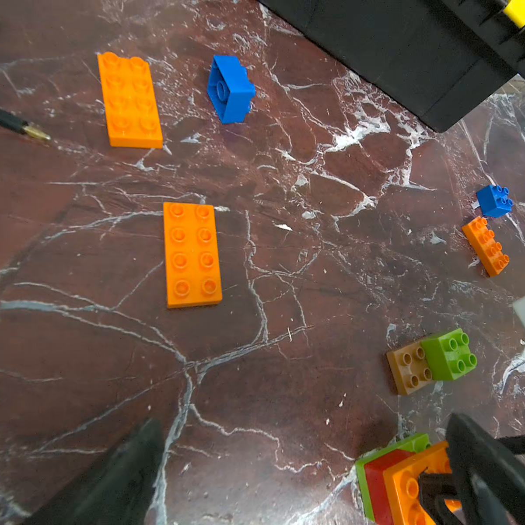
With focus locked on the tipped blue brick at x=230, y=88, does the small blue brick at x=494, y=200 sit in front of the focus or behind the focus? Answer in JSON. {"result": "behind the focus"}
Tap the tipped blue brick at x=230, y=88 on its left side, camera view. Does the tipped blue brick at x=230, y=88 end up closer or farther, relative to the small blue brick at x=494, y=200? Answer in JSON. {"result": "closer"}
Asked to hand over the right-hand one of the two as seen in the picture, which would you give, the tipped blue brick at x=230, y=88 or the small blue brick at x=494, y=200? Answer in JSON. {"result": "the small blue brick"}
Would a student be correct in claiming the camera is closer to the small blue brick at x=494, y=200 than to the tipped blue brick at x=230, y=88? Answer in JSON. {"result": "no"}
